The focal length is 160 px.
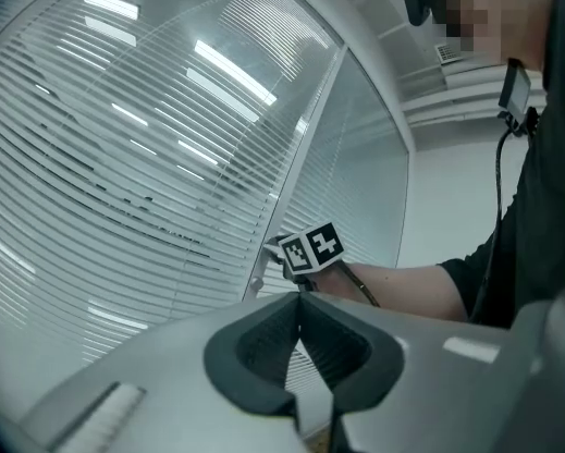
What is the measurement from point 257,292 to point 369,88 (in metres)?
1.16

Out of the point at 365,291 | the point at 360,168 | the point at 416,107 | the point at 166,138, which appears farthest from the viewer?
the point at 416,107

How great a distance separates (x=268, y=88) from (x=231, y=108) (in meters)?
0.15

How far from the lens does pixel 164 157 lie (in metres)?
0.29

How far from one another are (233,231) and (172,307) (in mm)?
224

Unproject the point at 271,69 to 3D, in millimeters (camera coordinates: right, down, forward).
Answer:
(-49, -493, 391)

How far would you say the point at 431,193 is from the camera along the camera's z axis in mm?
917

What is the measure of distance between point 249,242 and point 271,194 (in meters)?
0.14

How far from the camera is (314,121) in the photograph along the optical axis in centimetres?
47.3

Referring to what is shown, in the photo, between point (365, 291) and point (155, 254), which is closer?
point (365, 291)

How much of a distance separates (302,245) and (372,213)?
0.63 metres

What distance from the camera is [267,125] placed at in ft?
1.34

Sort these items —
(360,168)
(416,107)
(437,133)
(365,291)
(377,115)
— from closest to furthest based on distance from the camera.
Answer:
(365,291), (360,168), (377,115), (416,107), (437,133)

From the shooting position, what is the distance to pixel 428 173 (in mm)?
983

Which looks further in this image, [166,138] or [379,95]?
[379,95]

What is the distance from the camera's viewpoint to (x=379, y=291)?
0.695 feet

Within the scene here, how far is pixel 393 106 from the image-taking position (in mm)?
850

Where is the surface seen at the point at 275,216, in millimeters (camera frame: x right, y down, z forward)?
(-17, -27, 427)

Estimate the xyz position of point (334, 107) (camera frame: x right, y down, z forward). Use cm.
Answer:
(20.1, -48.1, 54.2)

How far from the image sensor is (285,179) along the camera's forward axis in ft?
1.44

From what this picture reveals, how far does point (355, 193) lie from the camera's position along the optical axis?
2.070 feet

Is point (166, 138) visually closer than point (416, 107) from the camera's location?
Yes

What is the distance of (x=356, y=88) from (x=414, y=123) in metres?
0.89
